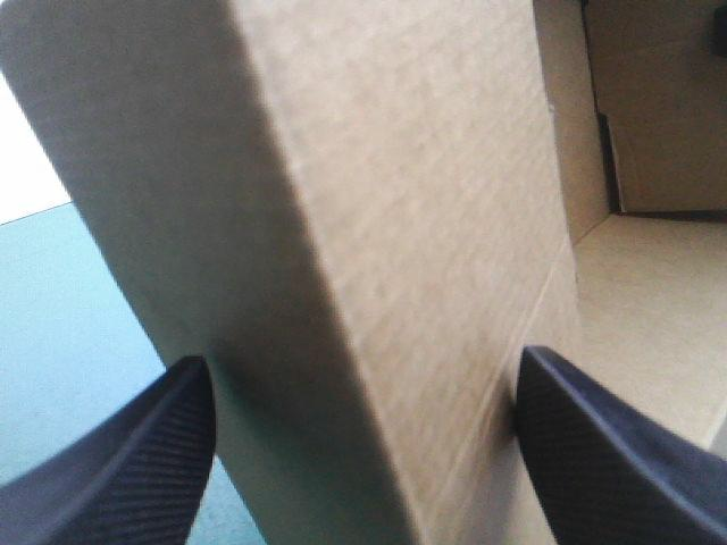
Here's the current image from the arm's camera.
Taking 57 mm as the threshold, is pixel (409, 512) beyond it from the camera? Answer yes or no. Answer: yes
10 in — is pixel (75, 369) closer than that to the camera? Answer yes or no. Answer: no
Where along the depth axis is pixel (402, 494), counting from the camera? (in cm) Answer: 9.3 cm
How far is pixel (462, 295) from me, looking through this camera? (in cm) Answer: 11.1 cm
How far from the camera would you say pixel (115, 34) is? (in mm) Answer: 88 mm
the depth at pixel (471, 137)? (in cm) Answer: 12.1 cm
